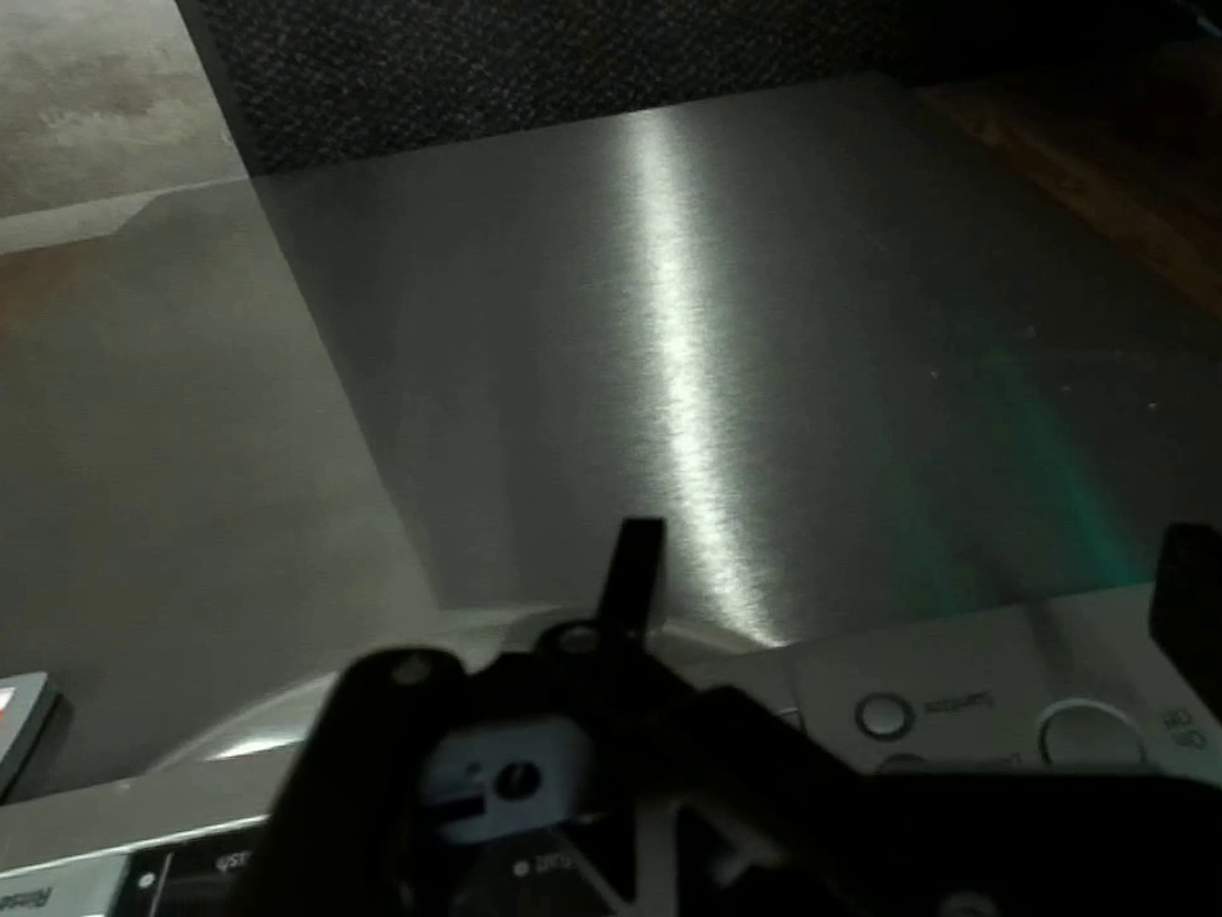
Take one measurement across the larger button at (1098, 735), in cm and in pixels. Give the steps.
True size ≈ 2.1 cm
Endpoints: (1038, 734), (1138, 737)
Apparent size = sqrt((1138 - 1038)^2 + (737 - 734)^2) = 100 px
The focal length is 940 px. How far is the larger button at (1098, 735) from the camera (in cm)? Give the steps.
Distance = focal length * true size / apparent size = 940 * 2.1 / 100 = 19.7 cm
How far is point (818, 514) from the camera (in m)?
0.299
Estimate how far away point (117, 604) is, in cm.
30.6
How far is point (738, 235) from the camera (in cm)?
50.8
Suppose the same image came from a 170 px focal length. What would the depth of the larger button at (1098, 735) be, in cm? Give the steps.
Distance = focal length * true size / apparent size = 170 * 2.1 / 100 = 3.6 cm
